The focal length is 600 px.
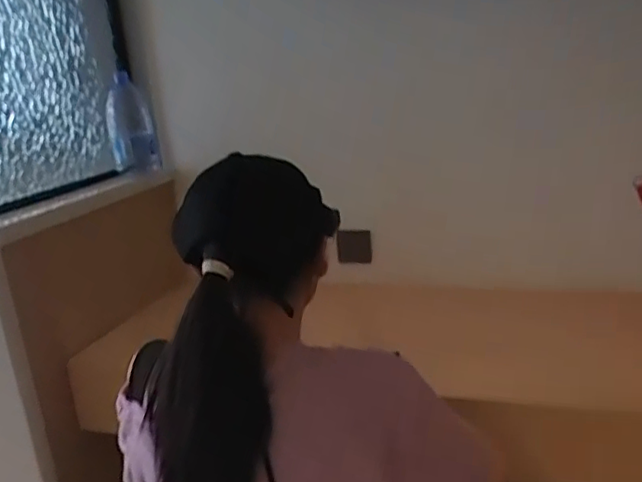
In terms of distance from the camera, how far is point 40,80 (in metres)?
1.236

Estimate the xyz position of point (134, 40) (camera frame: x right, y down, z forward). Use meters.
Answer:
(-0.435, -0.469, 1.400)

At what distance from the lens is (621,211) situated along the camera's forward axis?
1.044 m

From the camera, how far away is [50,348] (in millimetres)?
1206

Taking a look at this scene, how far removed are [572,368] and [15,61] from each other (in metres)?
1.476

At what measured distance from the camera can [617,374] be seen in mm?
1578

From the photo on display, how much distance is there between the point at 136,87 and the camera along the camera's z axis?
1435mm

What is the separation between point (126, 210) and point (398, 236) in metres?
0.669

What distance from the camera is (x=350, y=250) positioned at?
1463 millimetres

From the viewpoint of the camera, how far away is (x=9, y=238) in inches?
52.58

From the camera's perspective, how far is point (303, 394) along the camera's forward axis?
2.092 feet

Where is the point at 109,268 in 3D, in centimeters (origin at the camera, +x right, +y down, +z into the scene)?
(-53.1, 7.0, 150.4)

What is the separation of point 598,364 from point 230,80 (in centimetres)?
115.3

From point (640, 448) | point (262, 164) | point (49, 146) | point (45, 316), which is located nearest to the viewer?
point (262, 164)

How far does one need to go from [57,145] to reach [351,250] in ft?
2.296

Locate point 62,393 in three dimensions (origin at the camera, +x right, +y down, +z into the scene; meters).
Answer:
(-0.515, 0.304, 1.197)

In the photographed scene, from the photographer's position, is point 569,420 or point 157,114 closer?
point 569,420

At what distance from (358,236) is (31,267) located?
767 millimetres

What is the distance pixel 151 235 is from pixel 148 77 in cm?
39.3

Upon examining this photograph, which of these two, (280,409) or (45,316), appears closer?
(280,409)

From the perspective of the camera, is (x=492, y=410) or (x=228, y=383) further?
(x=492, y=410)

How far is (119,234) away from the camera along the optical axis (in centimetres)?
149.8

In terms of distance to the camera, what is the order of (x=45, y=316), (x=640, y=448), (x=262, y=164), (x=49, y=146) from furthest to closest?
(x=45, y=316) → (x=49, y=146) → (x=640, y=448) → (x=262, y=164)
